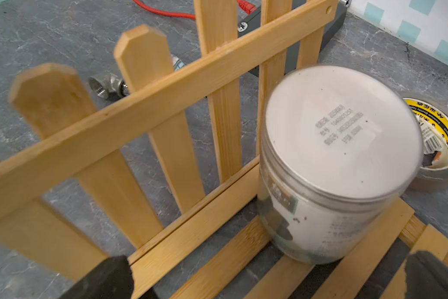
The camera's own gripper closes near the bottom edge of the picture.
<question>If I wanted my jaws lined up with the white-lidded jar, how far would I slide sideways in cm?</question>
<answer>3.8 cm to the right</answer>
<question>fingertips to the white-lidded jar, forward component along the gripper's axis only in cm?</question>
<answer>7.1 cm</answer>
